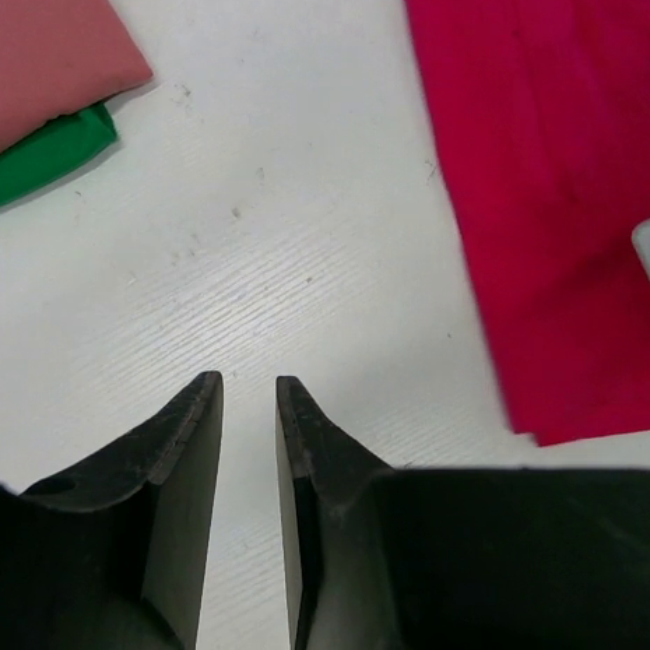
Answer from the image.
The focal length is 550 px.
left or right the green cloth at (70, 140): left
the crimson cloth at (573, 90) sideways correction (cm): right by 19.4
